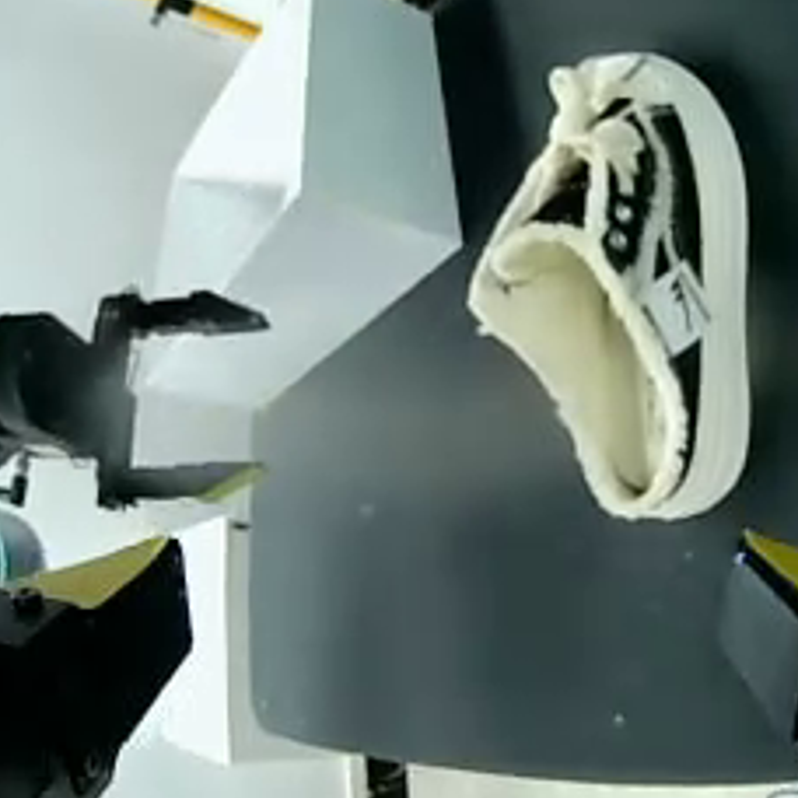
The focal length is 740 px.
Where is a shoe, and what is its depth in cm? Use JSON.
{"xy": [628, 271], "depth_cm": 31.7}
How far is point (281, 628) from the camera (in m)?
0.670
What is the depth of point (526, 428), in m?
0.467
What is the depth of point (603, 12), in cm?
50.6
